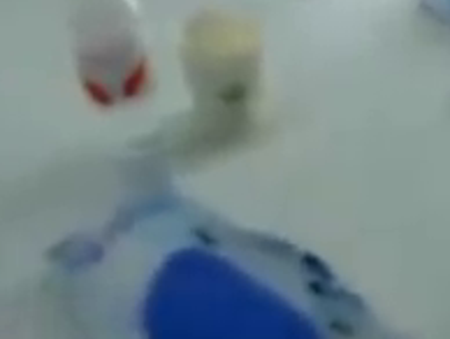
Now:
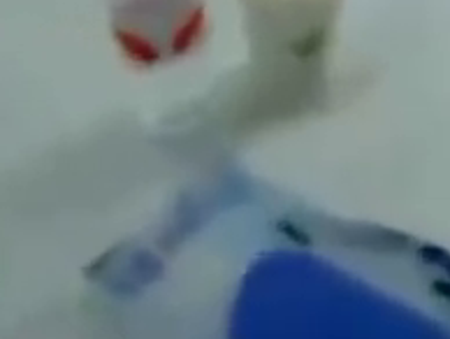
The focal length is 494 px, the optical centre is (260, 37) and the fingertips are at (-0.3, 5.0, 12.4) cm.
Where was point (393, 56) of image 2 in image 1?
[319, 102]
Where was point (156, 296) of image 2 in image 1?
[96, 273]
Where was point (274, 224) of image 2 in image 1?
[192, 229]
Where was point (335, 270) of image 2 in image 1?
[231, 266]
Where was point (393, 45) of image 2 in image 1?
[321, 93]
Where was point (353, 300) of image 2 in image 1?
[242, 289]
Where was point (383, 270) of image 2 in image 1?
[272, 270]
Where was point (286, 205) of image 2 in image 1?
[203, 216]
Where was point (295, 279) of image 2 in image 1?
[200, 270]
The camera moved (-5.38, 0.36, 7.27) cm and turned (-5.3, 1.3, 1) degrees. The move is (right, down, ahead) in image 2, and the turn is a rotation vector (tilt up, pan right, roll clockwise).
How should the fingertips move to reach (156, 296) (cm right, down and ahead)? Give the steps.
In image 1: (96, 273)
Lens distortion: too large to triangulate
Depth ≈ 18.7 cm
Right of the camera ≈ -4.5 cm
Down from the camera ≈ 11.1 cm
Offset = (right, down, depth) - fingertips = (-4.5, 11.1, 18.7) - (-0.3, 5.0, 12.4) = (-4.2, 6.1, 6.3) cm
Between the fingers? no
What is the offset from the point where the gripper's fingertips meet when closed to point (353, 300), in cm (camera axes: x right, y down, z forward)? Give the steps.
In image 1: (242, 289)
Lens distortion: too large to triangulate
Depth ≈ 18.6 cm
Right of the camera ≈ 4.0 cm
Down from the camera ≈ 11.2 cm
Offset = (right, down, depth) - fingertips = (4.0, 11.2, 18.6) - (-0.3, 5.0, 12.4) = (4.3, 6.2, 6.2) cm
Between the fingers? no
